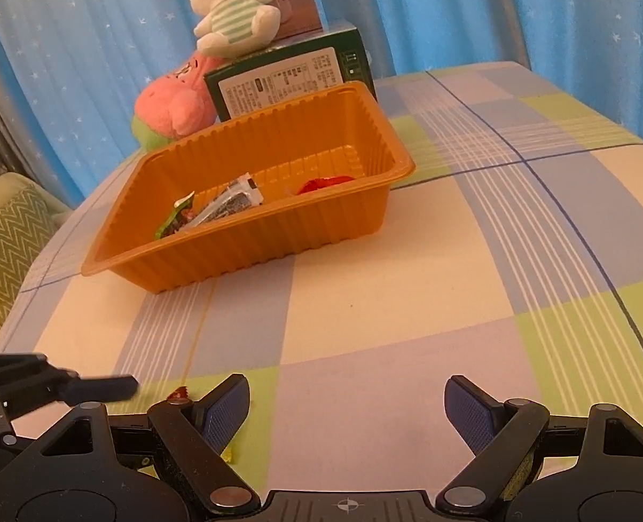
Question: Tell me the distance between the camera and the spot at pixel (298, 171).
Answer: Looks like 42.2 centimeters.

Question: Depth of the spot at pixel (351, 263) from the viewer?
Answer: It's 29.5 centimeters away.

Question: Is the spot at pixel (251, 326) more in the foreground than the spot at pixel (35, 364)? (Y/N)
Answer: N

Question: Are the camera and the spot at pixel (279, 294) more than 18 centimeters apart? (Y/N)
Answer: Y

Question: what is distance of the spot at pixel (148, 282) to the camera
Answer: That's 32.2 centimeters.

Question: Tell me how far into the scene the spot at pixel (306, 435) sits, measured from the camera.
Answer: That's 19.8 centimeters.

